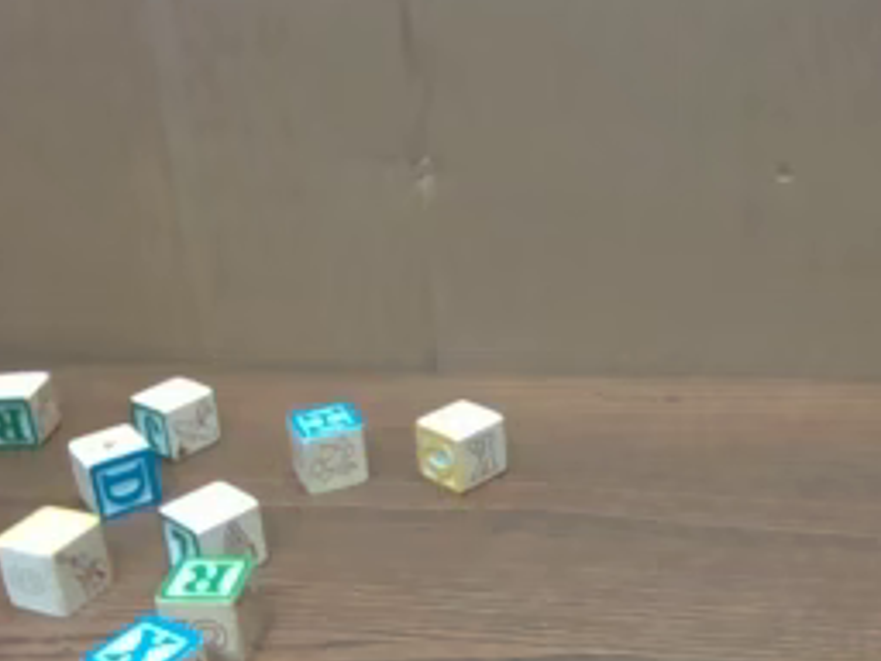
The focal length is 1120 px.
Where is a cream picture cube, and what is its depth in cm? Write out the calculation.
Pixel: (459, 432)
Endpoints: (461, 401), (461, 490)
Apparent size = 490 − 401 = 89 px
Physical size ≈ 4.2 cm
Distance from the camera = focal length × physical size / apparent size = 1120 × 4.2 / 89 = 52.9 cm
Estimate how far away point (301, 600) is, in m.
0.449
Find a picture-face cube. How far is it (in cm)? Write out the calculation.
Pixel: (53, 555)
Endpoints: (3, 579), (104, 545)
Apparent size = √((104 − 3)² + (579 − 545)²) = 107 px
Physical size ≈ 4.0 cm
Distance from the camera = focal length × physical size / apparent size = 1120 × 4.0 / 107 = 41.9 cm
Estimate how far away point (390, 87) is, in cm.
59.0
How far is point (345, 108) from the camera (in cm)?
60.0
